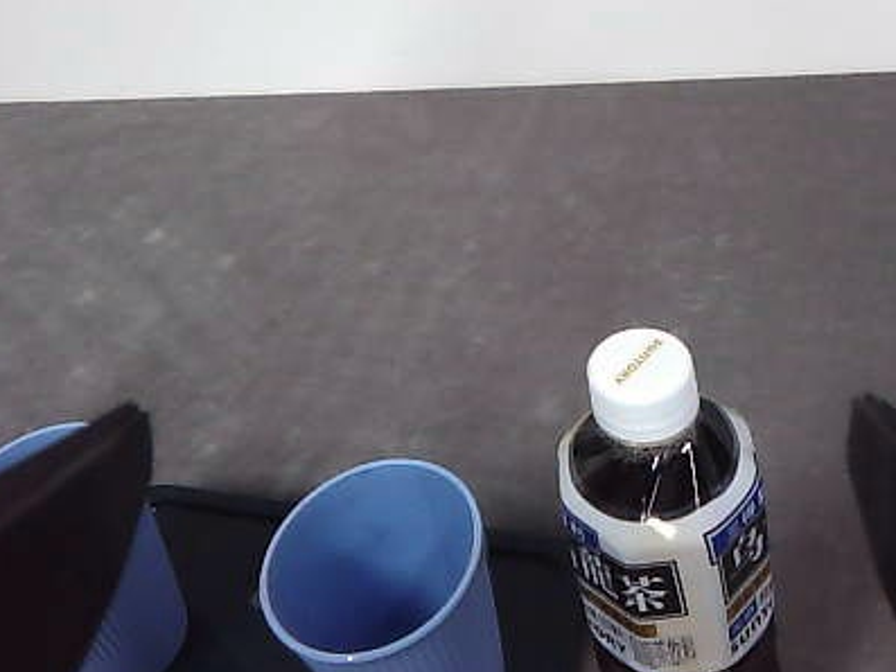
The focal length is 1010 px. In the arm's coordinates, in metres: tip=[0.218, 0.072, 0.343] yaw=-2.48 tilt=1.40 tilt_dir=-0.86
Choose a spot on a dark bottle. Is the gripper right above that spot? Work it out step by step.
Dark bottle: at (662, 542)
Spot straight below the gripper: below the picture
Error right in the picture ≈ 0.009 m
Error up in the picture ≈ 0.103 m
Picture right, in the arm's axes = (cos(yaw), sin(yaw)) = (cos(-2.48), sin(-2.48)) = (-0.789, -0.614)
Picture up, in the arm's axes = (-sin(yaw), cos(yaw)) = (0.614, -0.789)
Move = error right * picture right + error up * picture up = 0.009 * (-0.789, -0.614) + 0.103 * (0.614, -0.789) = (0.056, -0.087) m
Goal = tip + move = (0.218, 0.072) + (0.056, -0.087) = (0.274, -0.015) m
Length of the move = sqrt(0.056^2 + (-0.087)^2) = 0.103 m
Lined up (within 0.02 m)? 0.103 >= 0.02, so no
